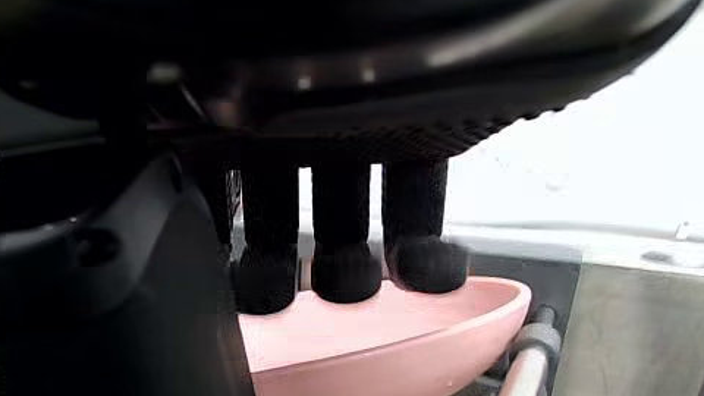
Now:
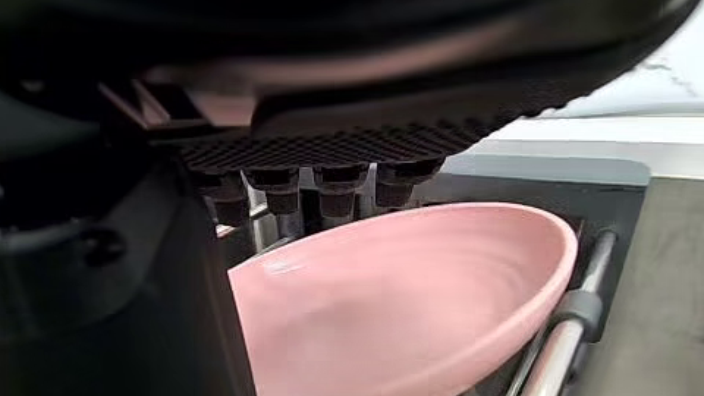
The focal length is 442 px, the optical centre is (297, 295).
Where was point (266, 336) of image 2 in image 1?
hidden
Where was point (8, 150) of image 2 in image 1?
on the gripper
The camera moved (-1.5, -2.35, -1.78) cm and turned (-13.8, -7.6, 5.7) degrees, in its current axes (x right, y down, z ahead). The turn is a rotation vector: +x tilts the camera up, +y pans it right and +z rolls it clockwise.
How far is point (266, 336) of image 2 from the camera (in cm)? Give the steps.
Same point in image 1: hidden, so can't triangulate
Depth ≈ 22.8 cm
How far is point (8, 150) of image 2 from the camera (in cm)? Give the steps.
Same point in image 1: it moves with the camera, so can't triangulate
Depth ≈ 5.0 cm
